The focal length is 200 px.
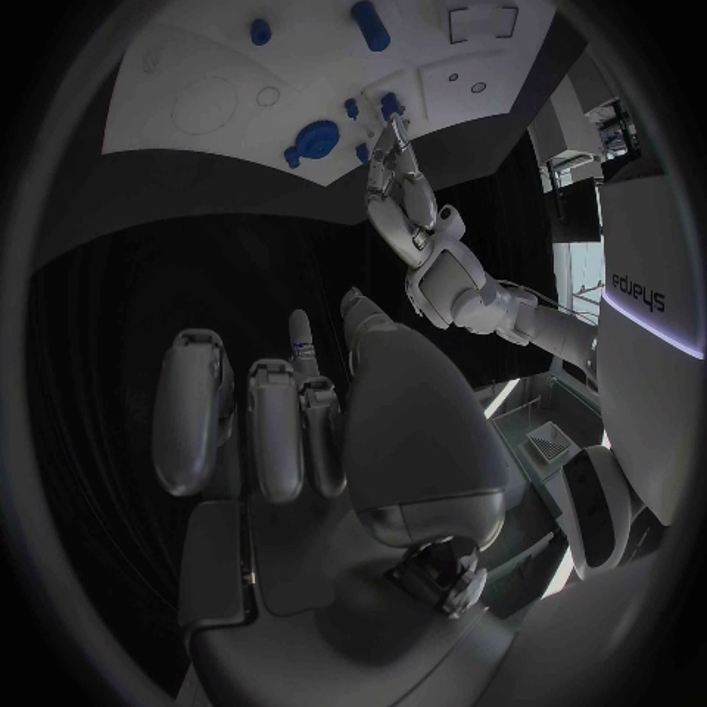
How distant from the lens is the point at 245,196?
0.909ft

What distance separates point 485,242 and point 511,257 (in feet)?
0.703

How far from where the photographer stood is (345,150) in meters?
0.261

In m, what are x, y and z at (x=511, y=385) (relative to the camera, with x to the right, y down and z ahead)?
(1.676, 0.263, 1.607)

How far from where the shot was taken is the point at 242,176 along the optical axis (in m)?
0.221

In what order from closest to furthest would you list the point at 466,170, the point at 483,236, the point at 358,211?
the point at 466,170 → the point at 358,211 → the point at 483,236

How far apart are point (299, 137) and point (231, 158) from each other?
0.293 feet

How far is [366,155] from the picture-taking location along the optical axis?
261 mm

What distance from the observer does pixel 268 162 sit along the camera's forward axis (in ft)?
0.720

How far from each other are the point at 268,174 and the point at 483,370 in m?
1.514

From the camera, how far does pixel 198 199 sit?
0.210 meters

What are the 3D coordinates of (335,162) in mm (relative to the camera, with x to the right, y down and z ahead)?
(-24, -271, 288)

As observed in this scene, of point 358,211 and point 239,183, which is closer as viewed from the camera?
point 239,183

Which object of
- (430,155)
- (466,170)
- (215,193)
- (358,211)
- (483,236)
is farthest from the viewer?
(483,236)

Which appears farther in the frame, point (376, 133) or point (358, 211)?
point (358, 211)

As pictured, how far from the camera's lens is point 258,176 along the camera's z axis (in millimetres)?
240

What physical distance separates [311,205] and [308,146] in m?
0.266

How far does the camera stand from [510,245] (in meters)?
1.024

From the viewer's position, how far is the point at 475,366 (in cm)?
122.2

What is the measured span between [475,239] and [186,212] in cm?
152.1

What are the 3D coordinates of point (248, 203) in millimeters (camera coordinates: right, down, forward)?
(-190, -227, 304)

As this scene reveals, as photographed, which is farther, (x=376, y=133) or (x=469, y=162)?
(x=469, y=162)

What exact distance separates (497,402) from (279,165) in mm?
2173
